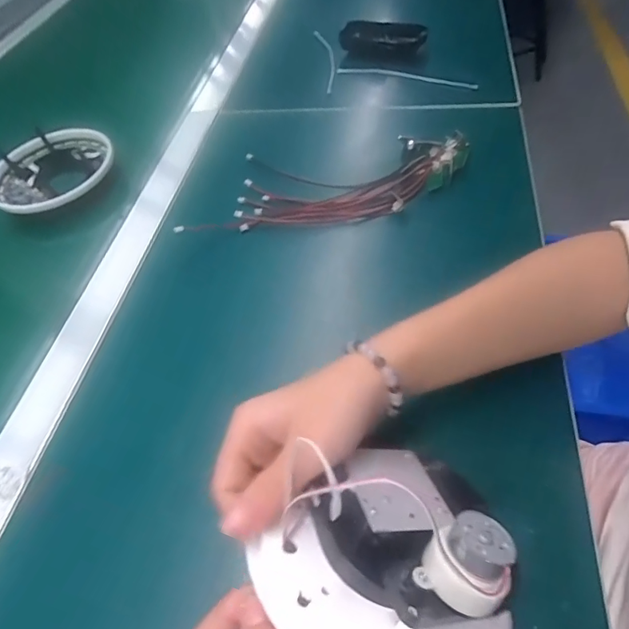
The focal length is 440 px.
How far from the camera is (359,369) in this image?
0.229m

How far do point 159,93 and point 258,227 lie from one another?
6.253 feet

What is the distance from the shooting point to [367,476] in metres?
0.208

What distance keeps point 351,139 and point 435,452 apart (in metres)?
0.360

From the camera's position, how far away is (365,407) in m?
0.224

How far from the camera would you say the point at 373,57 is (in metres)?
0.545

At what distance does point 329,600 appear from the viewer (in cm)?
17.7

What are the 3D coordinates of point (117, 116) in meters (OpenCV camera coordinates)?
(-0.898, -0.903, 2.035)

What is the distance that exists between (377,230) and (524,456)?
0.755 ft

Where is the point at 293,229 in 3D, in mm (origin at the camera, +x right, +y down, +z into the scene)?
(-19, -80, 414)

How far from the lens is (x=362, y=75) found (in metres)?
0.548

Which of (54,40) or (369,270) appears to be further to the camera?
(54,40)

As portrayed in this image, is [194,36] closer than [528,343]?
No

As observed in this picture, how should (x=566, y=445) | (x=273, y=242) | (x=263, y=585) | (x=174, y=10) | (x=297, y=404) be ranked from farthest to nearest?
(x=174, y=10), (x=273, y=242), (x=566, y=445), (x=297, y=404), (x=263, y=585)

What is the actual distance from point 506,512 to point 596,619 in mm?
61

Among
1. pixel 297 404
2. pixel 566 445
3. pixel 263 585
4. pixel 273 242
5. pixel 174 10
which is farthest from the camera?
pixel 174 10

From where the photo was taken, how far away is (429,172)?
408 millimetres

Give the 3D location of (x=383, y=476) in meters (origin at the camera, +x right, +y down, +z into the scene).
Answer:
(0.034, 0.078, 0.211)

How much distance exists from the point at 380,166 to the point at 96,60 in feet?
5.993

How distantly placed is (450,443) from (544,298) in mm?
109

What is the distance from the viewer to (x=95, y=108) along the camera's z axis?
6.526 feet

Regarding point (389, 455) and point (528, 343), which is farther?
point (528, 343)

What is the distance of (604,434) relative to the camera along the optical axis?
0.740 m
